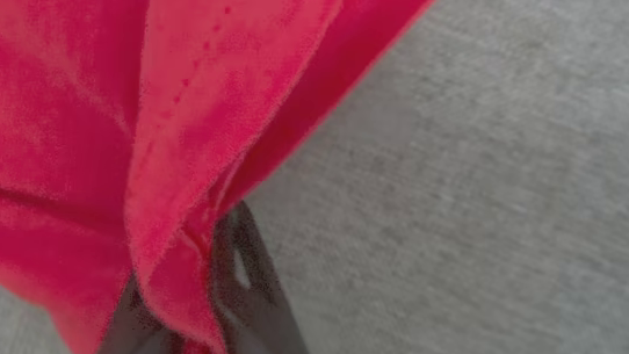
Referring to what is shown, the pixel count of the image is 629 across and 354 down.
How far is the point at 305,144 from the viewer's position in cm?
10.1

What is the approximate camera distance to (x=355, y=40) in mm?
91

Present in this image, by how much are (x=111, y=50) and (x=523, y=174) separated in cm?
7.3

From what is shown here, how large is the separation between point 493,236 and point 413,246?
0.014 m

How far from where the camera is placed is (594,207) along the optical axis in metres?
0.112

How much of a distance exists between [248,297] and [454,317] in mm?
48

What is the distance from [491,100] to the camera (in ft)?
0.345

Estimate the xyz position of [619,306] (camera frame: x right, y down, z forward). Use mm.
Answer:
(52, 22, 117)

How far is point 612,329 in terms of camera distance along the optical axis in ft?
0.387

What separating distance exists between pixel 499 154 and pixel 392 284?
0.029 m

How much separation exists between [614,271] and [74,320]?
3.69 inches

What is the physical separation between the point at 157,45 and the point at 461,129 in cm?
5.4

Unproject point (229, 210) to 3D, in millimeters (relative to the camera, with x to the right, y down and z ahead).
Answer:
(-14, 6, 93)

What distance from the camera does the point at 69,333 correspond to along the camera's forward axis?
0.095 meters

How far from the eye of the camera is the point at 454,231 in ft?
0.358

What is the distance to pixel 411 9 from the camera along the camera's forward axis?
91 mm

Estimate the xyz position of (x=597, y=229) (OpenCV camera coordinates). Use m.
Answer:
(0.048, 0.008, 0.113)

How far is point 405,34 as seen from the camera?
100mm
